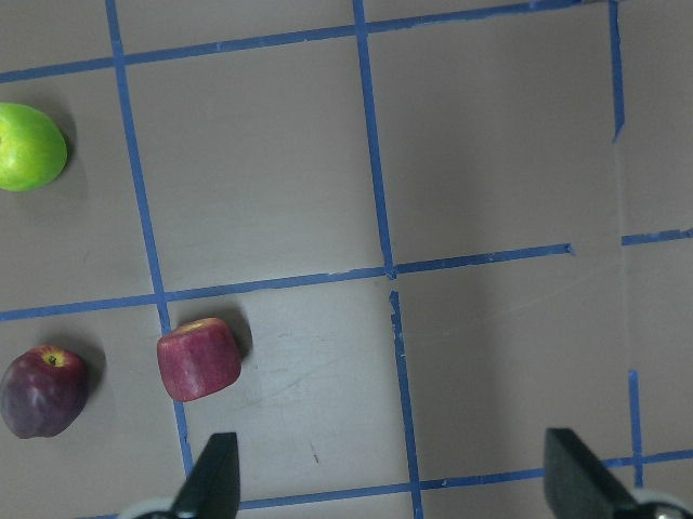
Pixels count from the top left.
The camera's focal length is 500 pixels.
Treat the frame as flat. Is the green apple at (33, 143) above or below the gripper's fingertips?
Above.
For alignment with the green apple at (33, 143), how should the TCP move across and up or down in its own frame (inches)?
Left by 11.8 in; up by 5.1 in.
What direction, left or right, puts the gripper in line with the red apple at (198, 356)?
Left.
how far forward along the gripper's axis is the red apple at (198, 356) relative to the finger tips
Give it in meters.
About 0.293 m.
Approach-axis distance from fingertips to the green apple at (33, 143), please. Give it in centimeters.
About 30.5 cm.
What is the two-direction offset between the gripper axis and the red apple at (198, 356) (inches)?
Left by 6.0 in; down by 2.5 in.
